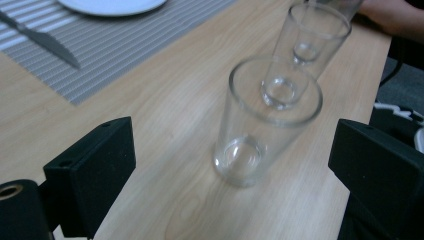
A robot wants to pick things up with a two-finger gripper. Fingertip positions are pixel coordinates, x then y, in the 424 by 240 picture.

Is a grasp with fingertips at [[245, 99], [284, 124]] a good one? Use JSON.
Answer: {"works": false, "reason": "too_narrow"}

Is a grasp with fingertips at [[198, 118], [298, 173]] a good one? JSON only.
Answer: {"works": false, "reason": "slips"}

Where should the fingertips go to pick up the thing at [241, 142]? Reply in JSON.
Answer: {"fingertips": [[215, 89], [316, 136]]}

